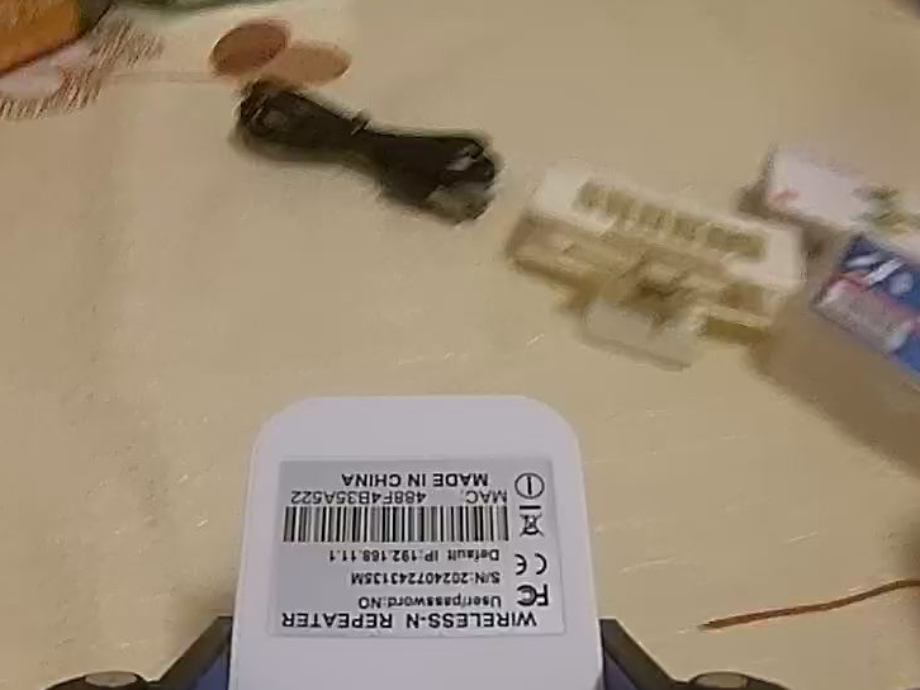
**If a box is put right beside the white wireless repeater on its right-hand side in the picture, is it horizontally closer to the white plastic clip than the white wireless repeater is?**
yes

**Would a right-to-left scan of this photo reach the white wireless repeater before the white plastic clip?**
no

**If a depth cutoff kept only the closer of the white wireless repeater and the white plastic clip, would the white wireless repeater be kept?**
yes

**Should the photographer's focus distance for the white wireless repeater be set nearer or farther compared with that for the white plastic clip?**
nearer

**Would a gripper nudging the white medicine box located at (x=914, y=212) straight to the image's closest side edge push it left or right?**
right

